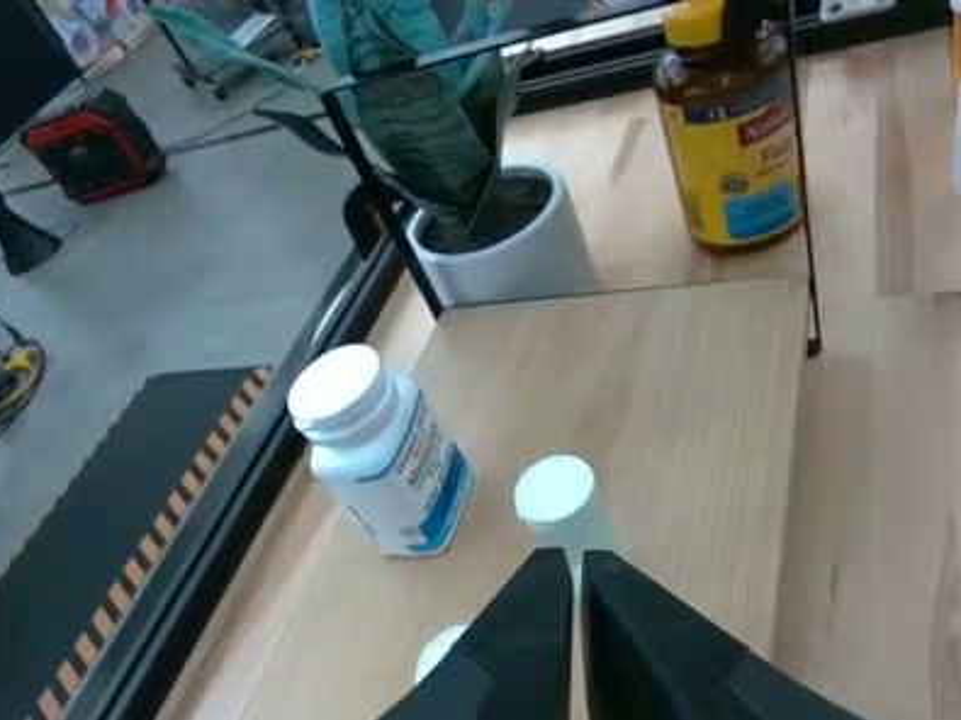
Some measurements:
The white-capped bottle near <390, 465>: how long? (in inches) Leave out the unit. 3.6
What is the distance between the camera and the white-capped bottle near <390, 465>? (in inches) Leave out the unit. 11.7
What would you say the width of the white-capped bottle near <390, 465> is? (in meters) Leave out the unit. 0.050
